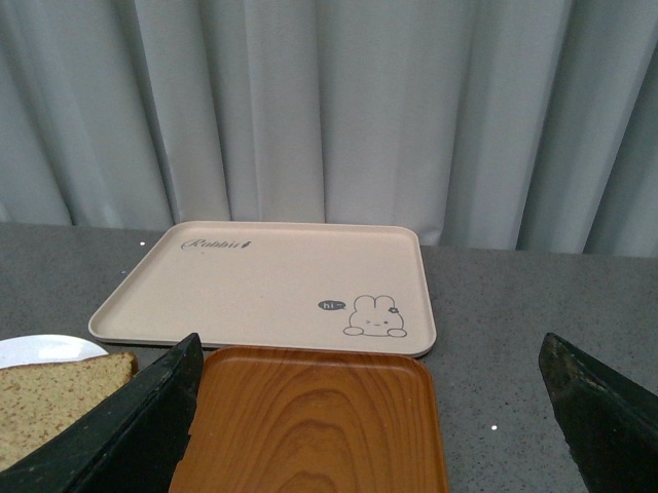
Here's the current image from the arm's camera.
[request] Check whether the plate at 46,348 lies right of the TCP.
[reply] no
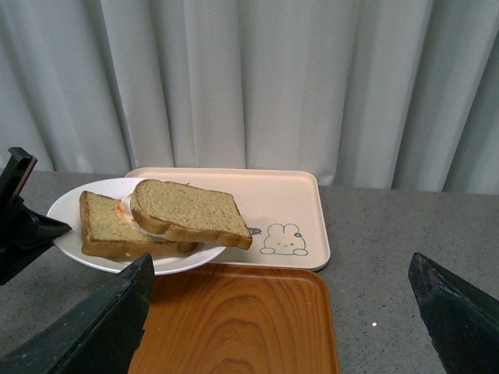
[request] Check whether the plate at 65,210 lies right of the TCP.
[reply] no
